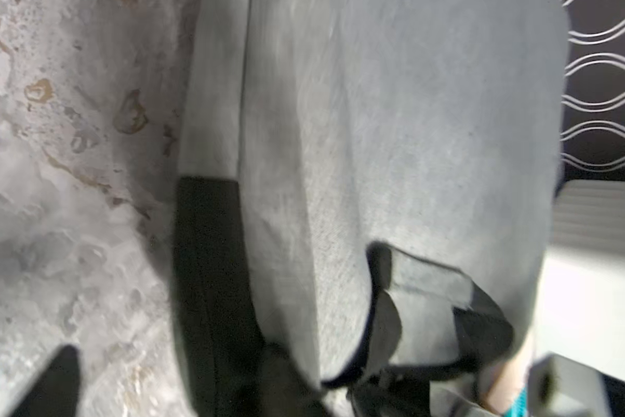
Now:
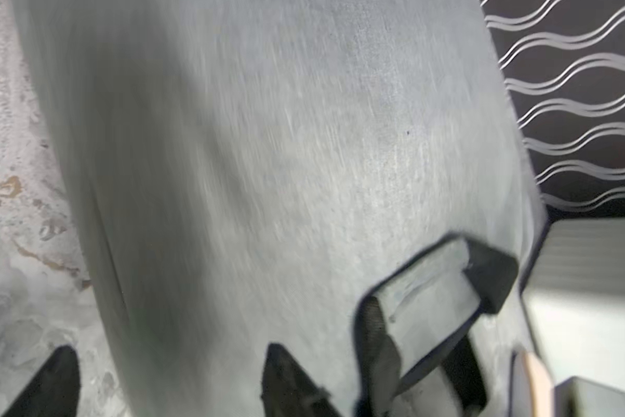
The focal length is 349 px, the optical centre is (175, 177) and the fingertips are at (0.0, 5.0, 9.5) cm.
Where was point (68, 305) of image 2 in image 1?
[98, 221]
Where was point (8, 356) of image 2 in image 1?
[39, 267]
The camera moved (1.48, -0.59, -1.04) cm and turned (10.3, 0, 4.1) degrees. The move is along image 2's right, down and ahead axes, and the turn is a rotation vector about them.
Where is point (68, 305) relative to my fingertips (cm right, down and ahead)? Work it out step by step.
In image 1: (98, 221)
Lens distortion: small
Corrected for the turn = (98, 221) rotated by (-10.3, 0, -4.1) degrees = (101, 293)
Disparity in x = 101 - 68 = 33 px
Pixels from centre = 101 - 175 = -74 px
Depth = (focal length * move right - pixels from centre * move ahead) / disparity = (349 * 1.48 - (-74) * (-1.04)) / 33 = (516.52 - 76.96) / 33 = 439.56 / 33 = 13.3 cm
Right of the camera ~ -4.1 cm
Down from the camera ~ 4.6 cm
From the fingertips = (right, down, depth) - fingertips = (-4.1, 4.6, 13.3) - (0.0, 5.0, 9.5) = (-4.1, -0.4, 3.8) cm
Would closing now pinch that exact spot? no
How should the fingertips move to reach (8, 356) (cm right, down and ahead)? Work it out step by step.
In image 1: (39, 267)
Lens distortion: small
Corrected for the turn = (39, 267) rotated by (-10.3, 0, -4.1) degrees = (39, 348)
Disparity in x = 39 - 8 = 31 px
Pixels from centre = 39 - 175 = -136 px
Depth = (focal length * move right - pixels from centre * move ahead) / disparity = (349 * 1.48 - (-136) * (-1.04)) / 31 = (516.52 - 141.44) / 31 = 375.08 / 31 = 12.1 cm
Right of the camera ~ -5.8 cm
Down from the camera ~ 5.8 cm
From the fingertips = (right, down, depth) - fingertips = (-5.8, 5.8, 12.1) - (0.0, 5.0, 9.5) = (-5.8, 0.8, 2.6) cm
Would closing now pinch that exact spot? no
